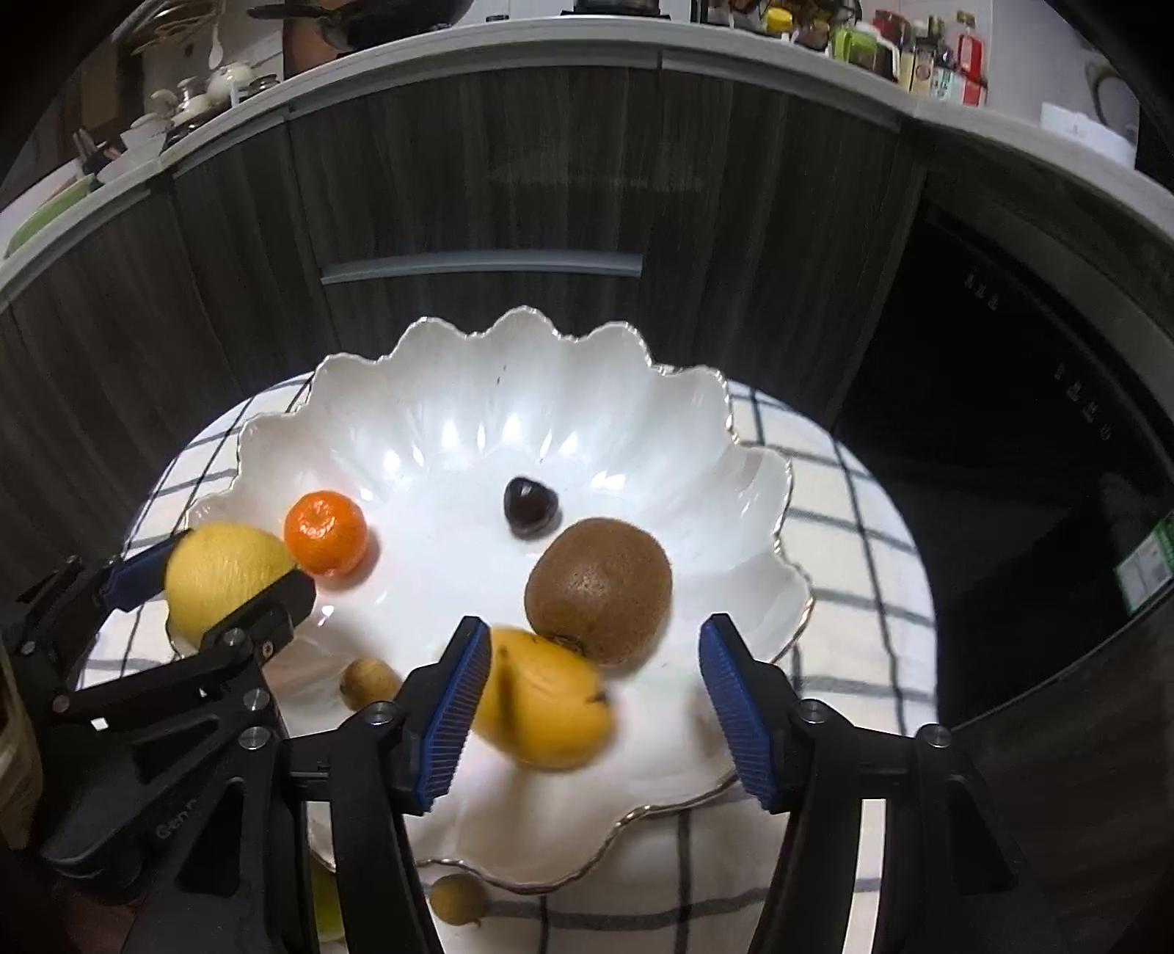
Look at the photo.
Question: how wide is the kiwi, more than 4cm? Return a boolean.
Answer: true

Question: For this photo, is the checked cloth or the kiwi closer to the camera? Reply in plain English.
Answer: Pretty sure it's the kiwi.

Question: Depth to the small brown fruit, please. Reply in plain English.
Answer: Approximately 16.2cm.

